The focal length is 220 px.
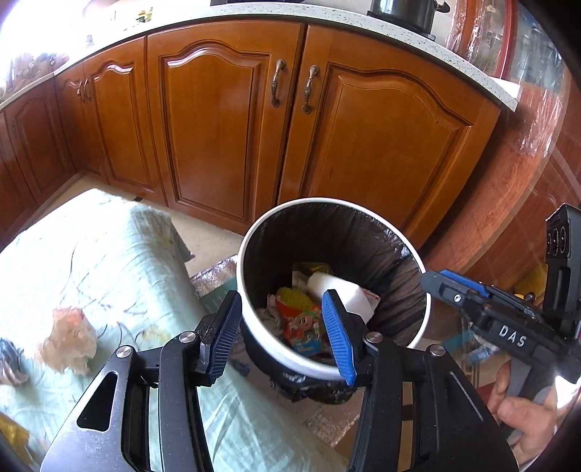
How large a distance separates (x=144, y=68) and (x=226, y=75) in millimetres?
303

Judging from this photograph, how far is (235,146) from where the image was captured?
1.816 feet

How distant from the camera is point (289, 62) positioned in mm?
357

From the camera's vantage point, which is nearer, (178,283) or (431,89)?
(178,283)

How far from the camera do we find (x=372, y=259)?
0.28 m

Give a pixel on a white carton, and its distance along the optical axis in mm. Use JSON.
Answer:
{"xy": [348, 294], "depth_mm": 272}

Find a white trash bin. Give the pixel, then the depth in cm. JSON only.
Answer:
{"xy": [254, 328], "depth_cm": 16.6}

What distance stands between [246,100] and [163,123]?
30.2 centimetres

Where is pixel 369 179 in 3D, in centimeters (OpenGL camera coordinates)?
(21.8, 14.2, -49.9)

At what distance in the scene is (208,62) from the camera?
393 millimetres

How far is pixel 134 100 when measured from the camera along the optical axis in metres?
0.52

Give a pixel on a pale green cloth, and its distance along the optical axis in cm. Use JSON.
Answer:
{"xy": [120, 261], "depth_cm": 19.5}

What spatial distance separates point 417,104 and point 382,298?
386 mm

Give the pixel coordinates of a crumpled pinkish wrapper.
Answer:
[71,339]

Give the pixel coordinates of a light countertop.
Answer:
[251, 9]

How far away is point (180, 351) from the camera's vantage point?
67 millimetres

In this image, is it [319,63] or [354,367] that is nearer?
[354,367]

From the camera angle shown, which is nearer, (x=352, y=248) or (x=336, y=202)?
(x=336, y=202)

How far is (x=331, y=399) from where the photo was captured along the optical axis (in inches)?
7.33

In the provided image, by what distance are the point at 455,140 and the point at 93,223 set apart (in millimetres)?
674

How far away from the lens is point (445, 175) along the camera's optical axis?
1.330ft

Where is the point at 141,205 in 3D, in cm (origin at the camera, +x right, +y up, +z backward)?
(-20.3, 4.9, -28.4)
